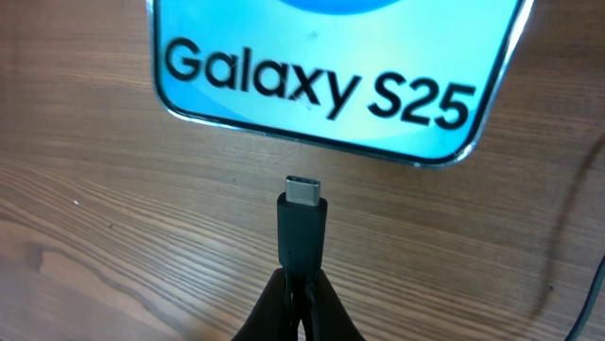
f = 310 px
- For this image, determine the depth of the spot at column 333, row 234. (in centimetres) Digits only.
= 26.9
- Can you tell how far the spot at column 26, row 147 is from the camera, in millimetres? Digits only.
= 425
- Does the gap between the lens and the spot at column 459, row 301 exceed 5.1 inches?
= Yes
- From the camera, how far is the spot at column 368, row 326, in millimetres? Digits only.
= 262
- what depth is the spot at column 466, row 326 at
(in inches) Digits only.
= 9.2
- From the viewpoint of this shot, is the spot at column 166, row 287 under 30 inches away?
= Yes
